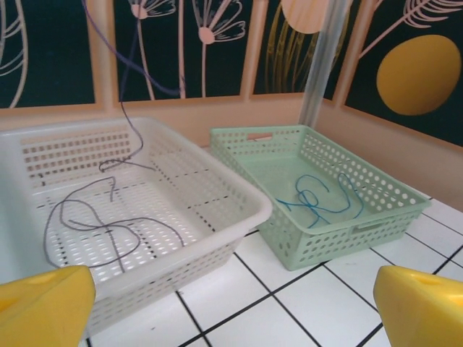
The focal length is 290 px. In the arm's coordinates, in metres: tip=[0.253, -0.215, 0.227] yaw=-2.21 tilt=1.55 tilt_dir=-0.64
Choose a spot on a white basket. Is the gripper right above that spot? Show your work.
White basket: at (190, 191)
Spot straight below the gripper: below the image
Offset right in the image ≈ -0.043 m
Offset up in the image ≈ 0.322 m
Image right, in the arm's axes = (cos(yaw), sin(yaw)) = (cos(-2.21), sin(-2.21)) = (-0.597, -0.803)
Image up, in the arm's axes = (-sin(yaw), cos(yaw)) = (0.803, -0.597)
Move = offset right · image right + offset up · image up = -0.043 · (-0.597, -0.803) + 0.322 · (0.803, -0.597) = (0.284, -0.158) m
Goal = tip + move = (0.253, -0.215) + (0.284, -0.158) = (0.537, -0.373) m
Length of the move = √(0.284² + (-0.158)²) = 0.325 m
Lined up (within 0.02 m)? 0.325 ≥ 0.02, so no
